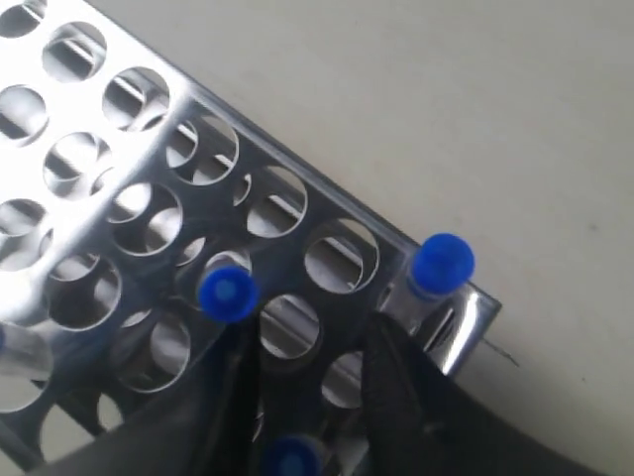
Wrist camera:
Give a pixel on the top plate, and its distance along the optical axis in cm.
[249, 139], 14.5 centimetres

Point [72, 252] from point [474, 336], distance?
The distance of point [72, 252] from point [474, 336] is about 11.5 centimetres.

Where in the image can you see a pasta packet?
This image doesn't seem to have a pasta packet in it.

